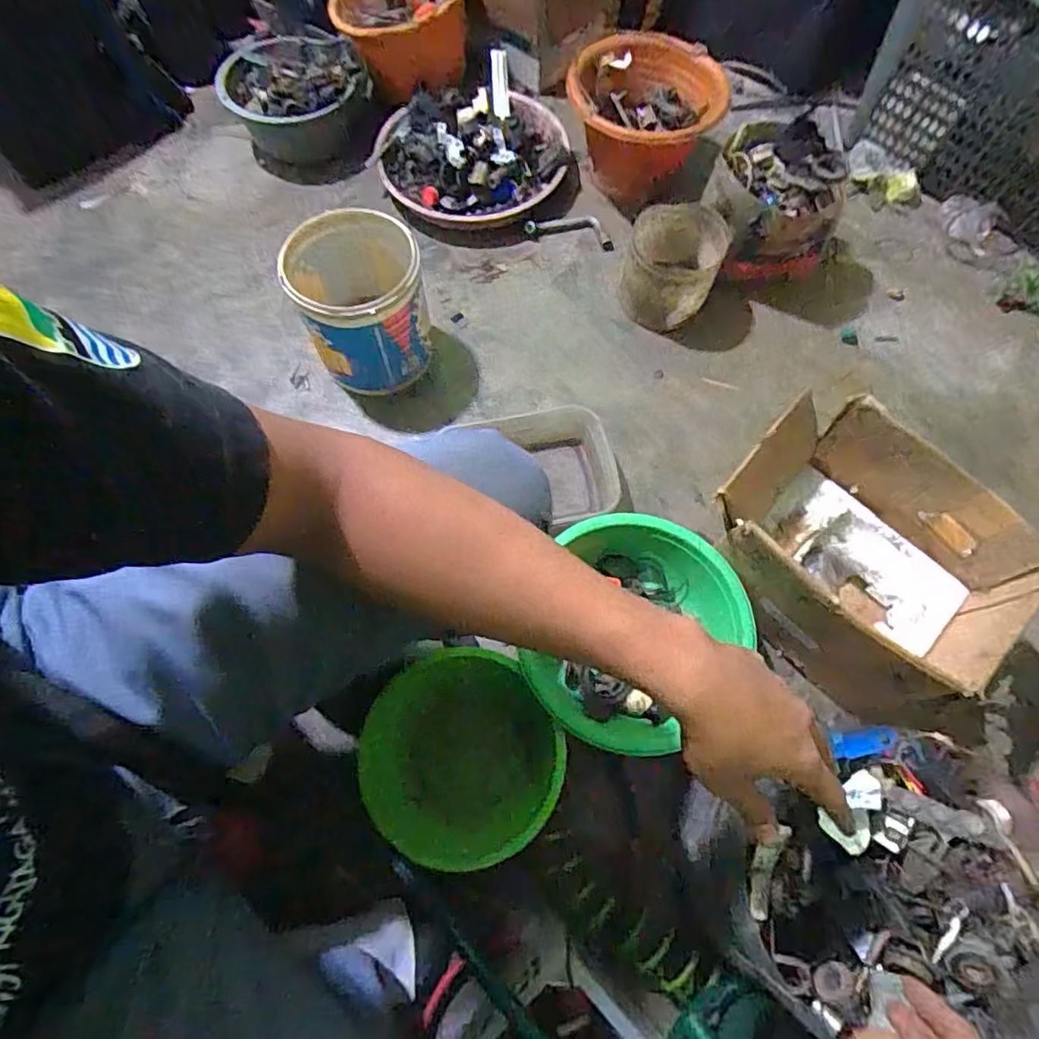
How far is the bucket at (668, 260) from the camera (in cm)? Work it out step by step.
Opposite edges: (669, 204), (669, 332)
Real size ≈ 20.6 cm
Size in pixels = 332 − 204 = 128 px
Focal length ≈ 590 px
Depth = focal length × real size ÷ size in pixels = 590 × 20.6 ÷ 128 = 95.0 cm
